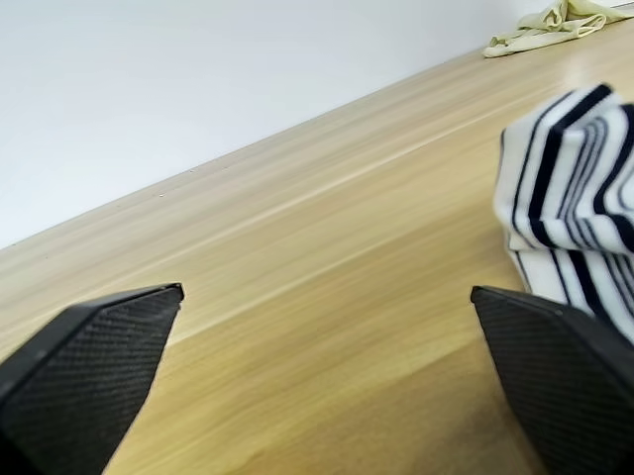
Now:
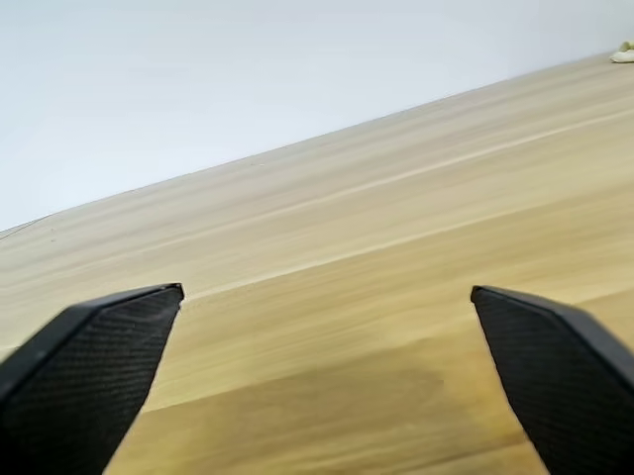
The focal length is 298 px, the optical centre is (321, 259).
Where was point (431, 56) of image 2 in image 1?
[332, 73]
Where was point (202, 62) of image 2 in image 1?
[91, 99]
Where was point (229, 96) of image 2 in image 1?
[129, 131]
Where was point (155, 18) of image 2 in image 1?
[30, 60]
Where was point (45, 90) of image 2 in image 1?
out of view
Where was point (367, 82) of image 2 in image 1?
[275, 103]
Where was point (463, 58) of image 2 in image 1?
[362, 72]
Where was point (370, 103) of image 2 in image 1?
[283, 123]
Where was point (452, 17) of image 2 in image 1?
[345, 34]
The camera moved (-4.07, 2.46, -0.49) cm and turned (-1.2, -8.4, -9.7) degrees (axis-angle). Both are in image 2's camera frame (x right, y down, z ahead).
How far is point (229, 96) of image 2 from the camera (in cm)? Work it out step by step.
Match in image 1: (129, 131)
Lens distortion: small
Without the rotation = (129, 131) rotated by (1.2, 8.4, 9.7) degrees = (207, 108)
Disparity in x = 207 - 229 = -22 px
Pixels from centre = 207 - 321 = -114 px
Depth = (focal length * move right - pixels from centre * move ahead) / disparity = (298 * (-4.07) - (-114) * (-0.49)) / (-22) = (-1212.86 - 55.86) / (-22) = -1268.72 / (-22) = 57.7 cm
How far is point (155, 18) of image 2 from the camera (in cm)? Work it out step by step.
Match in image 1: (30, 60)
Lens distortion: too large to triangulate
Depth by eye ≈ 50.6 cm
